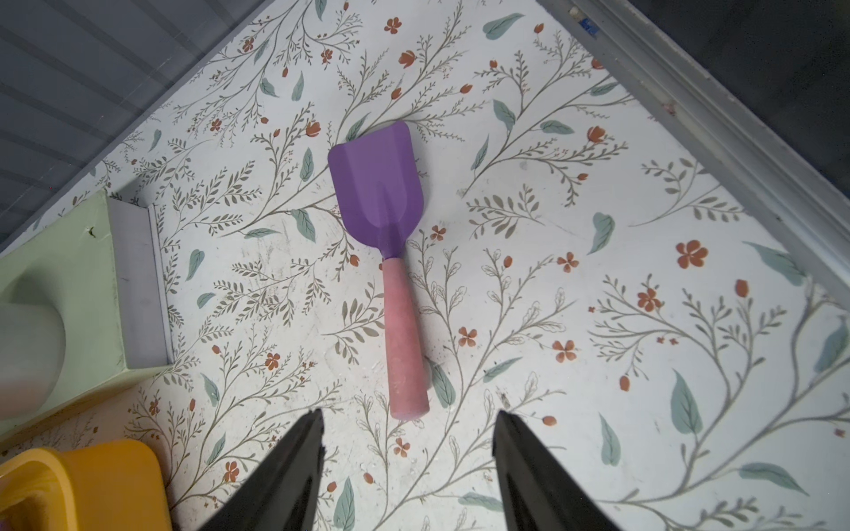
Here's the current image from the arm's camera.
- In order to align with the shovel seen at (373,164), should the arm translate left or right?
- left
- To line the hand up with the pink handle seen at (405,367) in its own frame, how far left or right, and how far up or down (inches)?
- 0.2 in left / 2.2 in down
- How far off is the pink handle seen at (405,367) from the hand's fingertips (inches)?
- roughly 3.9 in
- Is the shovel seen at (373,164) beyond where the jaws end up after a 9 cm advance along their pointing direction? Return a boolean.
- true
